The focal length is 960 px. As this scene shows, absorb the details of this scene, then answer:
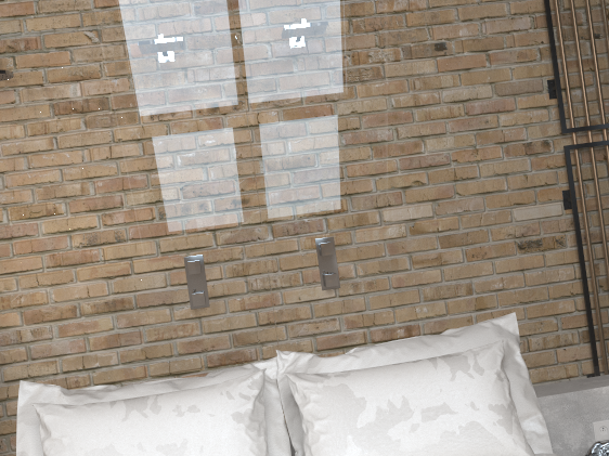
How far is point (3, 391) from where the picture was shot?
3434mm

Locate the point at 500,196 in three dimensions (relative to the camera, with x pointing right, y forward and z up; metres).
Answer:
(0.74, 3.60, 0.12)

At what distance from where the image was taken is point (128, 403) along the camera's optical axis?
298 cm

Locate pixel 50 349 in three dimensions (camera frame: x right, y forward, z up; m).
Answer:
(-0.90, 3.45, -0.43)

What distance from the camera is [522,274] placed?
11.8ft

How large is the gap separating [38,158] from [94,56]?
0.42 m

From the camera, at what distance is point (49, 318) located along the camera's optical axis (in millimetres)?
3451

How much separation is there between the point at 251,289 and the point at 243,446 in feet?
2.46

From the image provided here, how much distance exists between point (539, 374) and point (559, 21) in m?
1.35

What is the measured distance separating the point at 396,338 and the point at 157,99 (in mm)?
1235

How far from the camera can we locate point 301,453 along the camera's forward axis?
3.13m

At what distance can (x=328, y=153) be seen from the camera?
11.6 feet

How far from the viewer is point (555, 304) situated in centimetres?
361

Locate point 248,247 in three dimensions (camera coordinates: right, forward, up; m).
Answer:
(-0.20, 3.51, -0.07)

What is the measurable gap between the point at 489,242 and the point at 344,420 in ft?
3.34

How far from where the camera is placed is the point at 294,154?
139 inches

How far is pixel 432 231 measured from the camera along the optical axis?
3.57m

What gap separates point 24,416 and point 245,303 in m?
0.85
